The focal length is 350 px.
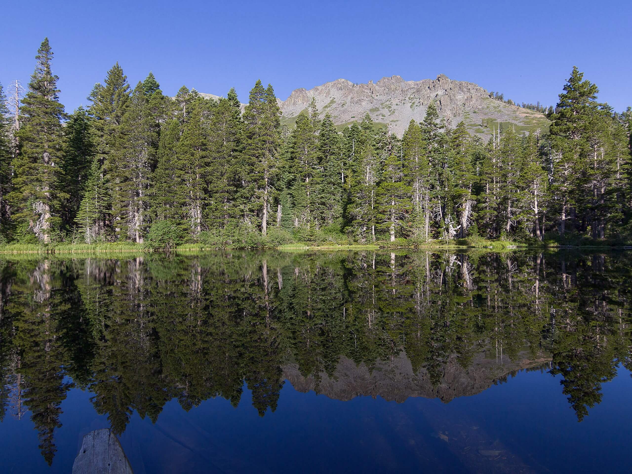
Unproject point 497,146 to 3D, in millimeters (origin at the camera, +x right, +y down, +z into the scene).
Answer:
(27481, -13694, 52438)

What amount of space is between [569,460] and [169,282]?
17.1 metres

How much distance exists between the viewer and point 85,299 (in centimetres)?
1414

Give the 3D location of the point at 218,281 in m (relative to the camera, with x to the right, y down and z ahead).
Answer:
(-5.08, 2.34, 18.06)

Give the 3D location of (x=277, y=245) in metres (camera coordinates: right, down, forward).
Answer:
(-5.24, 1.19, 46.88)

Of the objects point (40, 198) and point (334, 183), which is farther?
point (334, 183)

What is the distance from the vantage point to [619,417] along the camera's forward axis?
5.61 meters

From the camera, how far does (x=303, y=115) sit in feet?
183

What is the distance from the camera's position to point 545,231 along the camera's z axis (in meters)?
49.3

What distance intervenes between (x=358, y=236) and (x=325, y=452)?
4432 centimetres

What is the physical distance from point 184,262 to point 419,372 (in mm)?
26106

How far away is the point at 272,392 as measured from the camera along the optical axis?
21.5ft

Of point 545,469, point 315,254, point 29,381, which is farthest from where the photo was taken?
point 315,254

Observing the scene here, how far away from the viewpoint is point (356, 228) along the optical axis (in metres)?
49.1

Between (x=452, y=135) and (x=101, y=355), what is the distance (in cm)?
6042

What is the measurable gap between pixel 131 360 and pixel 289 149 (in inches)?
2095

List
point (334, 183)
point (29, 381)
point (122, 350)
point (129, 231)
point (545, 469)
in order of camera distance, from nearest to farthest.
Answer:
point (545, 469)
point (29, 381)
point (122, 350)
point (129, 231)
point (334, 183)

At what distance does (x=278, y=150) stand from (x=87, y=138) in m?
29.0

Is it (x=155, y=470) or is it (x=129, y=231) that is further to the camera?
(x=129, y=231)

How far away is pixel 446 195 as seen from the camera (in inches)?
2127

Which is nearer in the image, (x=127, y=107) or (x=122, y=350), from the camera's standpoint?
(x=122, y=350)

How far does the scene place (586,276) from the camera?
19062mm

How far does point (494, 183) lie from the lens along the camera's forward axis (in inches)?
1956
